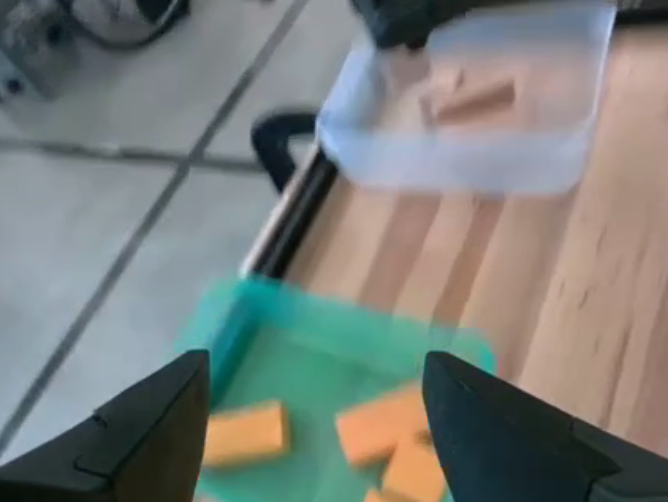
Q1. Tell me the along-axis distance from the gripper's tips to the wood block at pixel (249,431). [millimetres] Number only.
A1. 181

Q2. Find how much the wood block at pixel (249,431) is above or below the end effector axis, per the wrist camera. [millimetres]
A2. 143 down

Q3. Does reaching the wood block at pixel (249,431) mean moving the hand left or right?
A3. left

